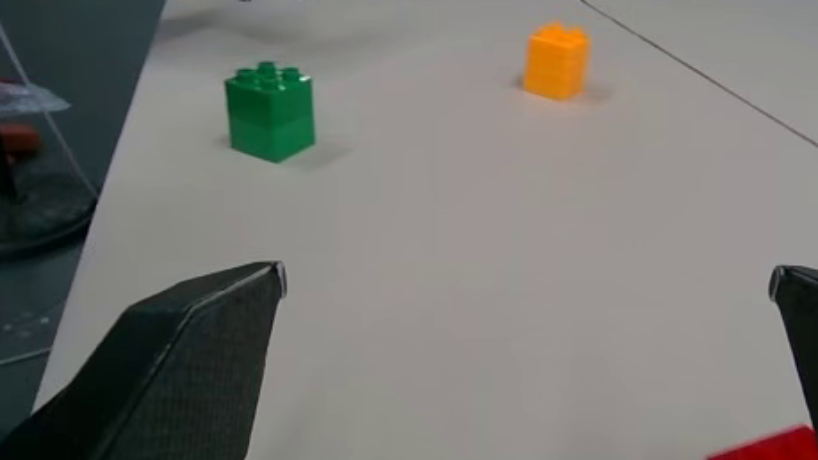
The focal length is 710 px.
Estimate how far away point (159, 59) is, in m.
0.447
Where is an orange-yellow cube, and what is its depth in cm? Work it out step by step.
Pixel: (556, 50)
Edges: (551, 96), (562, 28)
Apparent span = sqrt((562 - 551)^2 + (96 - 28)^2) = 69 px
Actual span: about 4.5 cm
Depth = focal length * actual span / apparent span = 710 * 4.5 / 69 = 46.3 cm
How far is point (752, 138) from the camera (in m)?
0.421
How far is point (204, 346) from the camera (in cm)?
7.5
